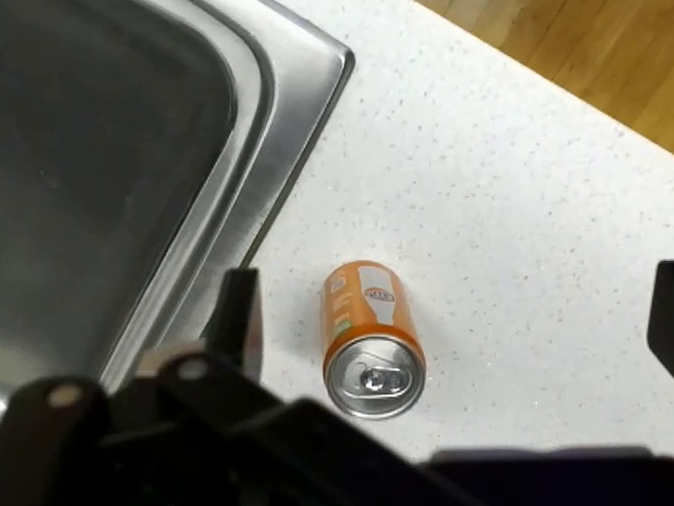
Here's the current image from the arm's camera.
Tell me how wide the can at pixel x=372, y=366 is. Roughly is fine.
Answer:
5 centimeters
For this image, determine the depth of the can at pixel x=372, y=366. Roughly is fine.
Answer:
41 centimeters
